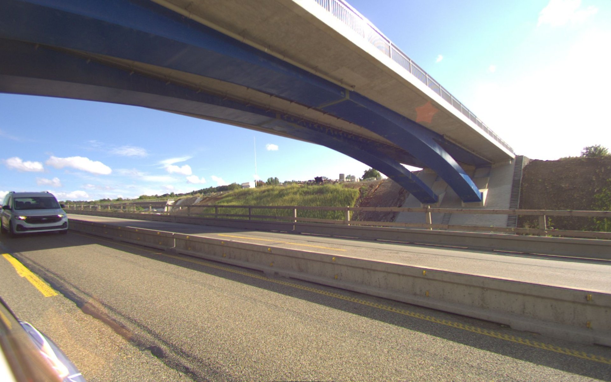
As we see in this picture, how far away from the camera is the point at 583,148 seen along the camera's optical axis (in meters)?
59.5

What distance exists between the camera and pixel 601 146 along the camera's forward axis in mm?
58408

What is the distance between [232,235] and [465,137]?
80.6 feet

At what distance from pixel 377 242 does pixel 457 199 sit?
34.4 metres

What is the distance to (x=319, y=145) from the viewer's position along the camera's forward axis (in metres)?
30.5

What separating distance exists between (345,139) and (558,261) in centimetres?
1886

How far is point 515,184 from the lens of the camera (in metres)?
39.1

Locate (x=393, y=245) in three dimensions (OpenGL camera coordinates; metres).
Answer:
(3.22, -1.85, -10.96)

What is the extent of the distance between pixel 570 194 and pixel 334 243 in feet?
118

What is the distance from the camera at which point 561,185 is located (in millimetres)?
35999

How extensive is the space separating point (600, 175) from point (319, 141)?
109 feet

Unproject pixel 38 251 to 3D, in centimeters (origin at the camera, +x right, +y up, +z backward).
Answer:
(-776, -176, -941)

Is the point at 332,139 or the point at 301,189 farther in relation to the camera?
the point at 301,189

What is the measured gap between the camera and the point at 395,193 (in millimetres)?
48845

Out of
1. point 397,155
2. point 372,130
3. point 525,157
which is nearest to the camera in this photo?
point 372,130

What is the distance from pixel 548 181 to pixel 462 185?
461 inches

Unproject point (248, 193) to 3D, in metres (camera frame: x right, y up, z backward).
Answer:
(-13.12, -0.92, -79.41)

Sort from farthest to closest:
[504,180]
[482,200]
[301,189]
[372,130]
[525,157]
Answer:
[301,189] > [525,157] > [504,180] > [482,200] > [372,130]

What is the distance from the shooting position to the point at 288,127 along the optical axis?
21.4m

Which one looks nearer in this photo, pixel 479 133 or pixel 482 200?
pixel 479 133

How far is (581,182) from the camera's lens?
3514 cm

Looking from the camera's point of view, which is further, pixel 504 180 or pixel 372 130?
pixel 504 180

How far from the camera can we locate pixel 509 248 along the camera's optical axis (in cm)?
938
